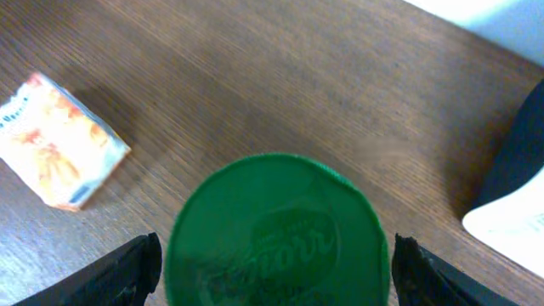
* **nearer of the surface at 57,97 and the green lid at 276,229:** the green lid at 276,229
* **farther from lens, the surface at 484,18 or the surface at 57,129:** the surface at 484,18
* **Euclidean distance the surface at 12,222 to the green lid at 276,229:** 7.2 in
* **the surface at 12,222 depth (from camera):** 6.6 in
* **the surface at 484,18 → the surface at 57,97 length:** 11.4 in
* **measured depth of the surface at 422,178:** 6.7 in
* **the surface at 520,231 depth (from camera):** 5.2 in
